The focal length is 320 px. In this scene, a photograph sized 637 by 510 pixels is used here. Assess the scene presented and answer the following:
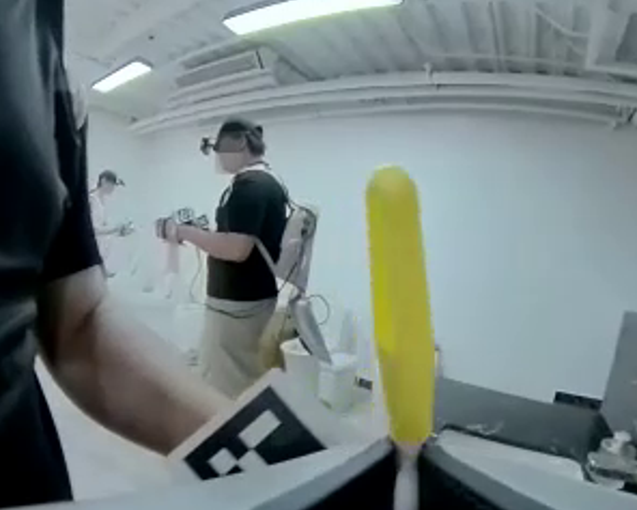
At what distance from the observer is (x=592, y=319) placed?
1.72 meters

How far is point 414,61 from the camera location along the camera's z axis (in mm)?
2464

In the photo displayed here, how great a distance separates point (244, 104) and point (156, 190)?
1.82 m

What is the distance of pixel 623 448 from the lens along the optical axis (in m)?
0.33

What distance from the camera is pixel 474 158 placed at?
230.8cm

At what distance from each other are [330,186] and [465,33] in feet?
5.58

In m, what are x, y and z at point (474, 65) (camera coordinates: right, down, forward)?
(1.153, -1.563, 2.235)

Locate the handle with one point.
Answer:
[397,295]

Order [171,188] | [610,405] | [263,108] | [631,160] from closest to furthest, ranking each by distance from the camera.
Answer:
[610,405] < [631,160] < [263,108] < [171,188]

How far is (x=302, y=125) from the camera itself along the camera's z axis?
10.785 feet

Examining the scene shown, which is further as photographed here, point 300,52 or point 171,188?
point 171,188

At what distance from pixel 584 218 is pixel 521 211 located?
1.539 feet

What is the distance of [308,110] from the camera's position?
10.324 feet

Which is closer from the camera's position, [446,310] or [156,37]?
[446,310]

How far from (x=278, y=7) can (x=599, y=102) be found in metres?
2.11

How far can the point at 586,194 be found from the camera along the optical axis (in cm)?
181.0

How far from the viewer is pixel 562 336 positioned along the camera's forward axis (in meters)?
1.84

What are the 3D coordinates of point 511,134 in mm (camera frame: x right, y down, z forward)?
(1422, -977, 2151)
